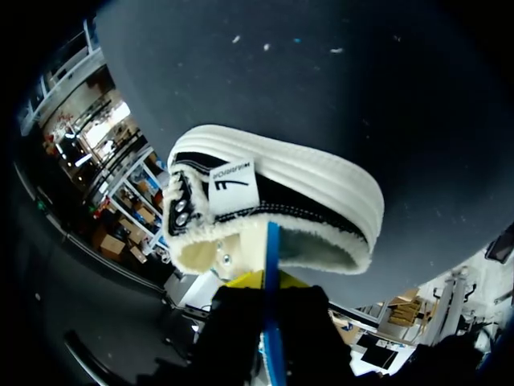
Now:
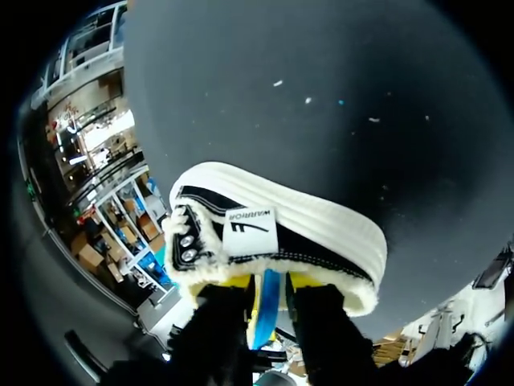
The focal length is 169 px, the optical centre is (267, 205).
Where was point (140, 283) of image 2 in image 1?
[163, 259]
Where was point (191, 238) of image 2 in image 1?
[184, 202]
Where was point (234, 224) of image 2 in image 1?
[217, 183]
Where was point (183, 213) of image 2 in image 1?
[178, 179]
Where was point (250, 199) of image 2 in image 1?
[235, 155]
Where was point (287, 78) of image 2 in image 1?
[245, 31]
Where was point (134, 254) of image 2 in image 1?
[154, 232]
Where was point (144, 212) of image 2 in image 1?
[158, 190]
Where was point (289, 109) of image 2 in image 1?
[253, 59]
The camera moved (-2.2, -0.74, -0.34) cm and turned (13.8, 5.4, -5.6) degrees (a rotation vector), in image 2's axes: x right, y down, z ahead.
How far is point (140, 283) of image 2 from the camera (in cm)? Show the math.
Same point in image 1: (163, 259)
Lens distortion: too large to triangulate
Depth ≈ 275.6 cm
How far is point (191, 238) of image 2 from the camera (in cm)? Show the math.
Same point in image 1: (184, 202)
Lens distortion: too large to triangulate
Depth ≈ 11.8 cm
